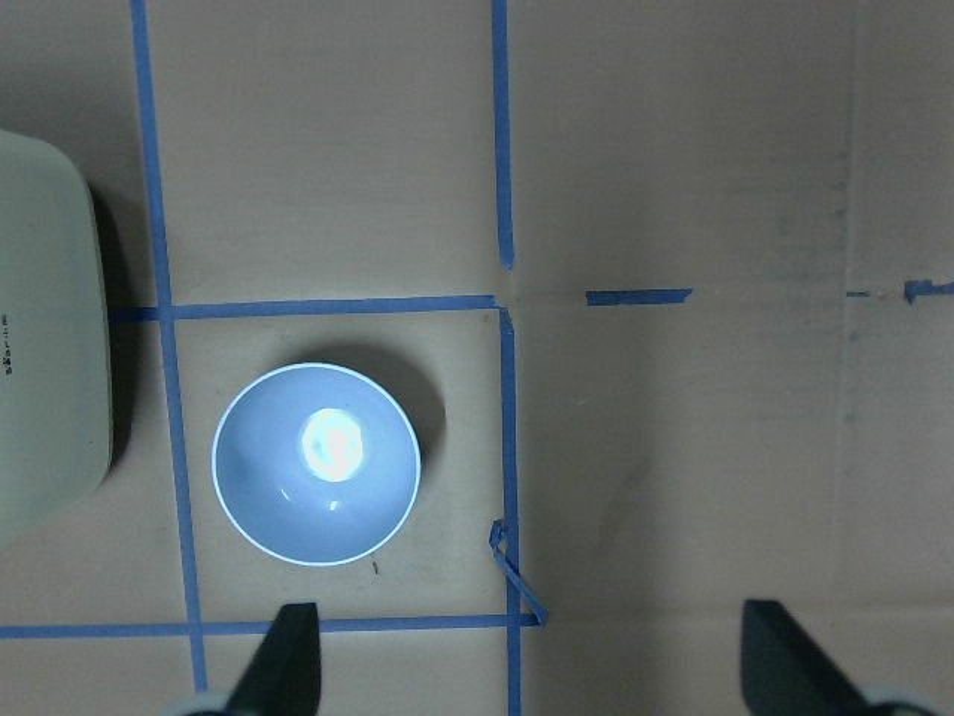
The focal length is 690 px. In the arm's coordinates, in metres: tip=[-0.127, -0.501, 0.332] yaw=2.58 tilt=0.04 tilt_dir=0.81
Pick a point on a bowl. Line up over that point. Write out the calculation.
Bowl: at (316, 454)
Going straight down, the gripper lands at: (501, 375)
Gap right in the image ≈ -0.134 m
Gap up in the image ≈ -0.054 m
Image right, in the arm's axes = (cos(yaw), sin(yaw)) = (cos(2.58), sin(2.58)) = (-0.846, 0.533)
Image up, in the arm's axes = (-sin(yaw), cos(yaw)) = (-0.533, -0.846)
Move = gap right * image right + gap up * image up = -0.134 * (-0.846, 0.533) + (-0.054) * (-0.533, -0.846) = (0.142, -0.026) m
Target = tip + move = (-0.127, -0.501) + (0.142, -0.026) = (0.015, -0.527) m
Distance to move = sqrt(0.142^2 + (-0.026)^2) = 0.144 m
Lined up already (within 0.02 m)? 0.144 >= 0.02, so no
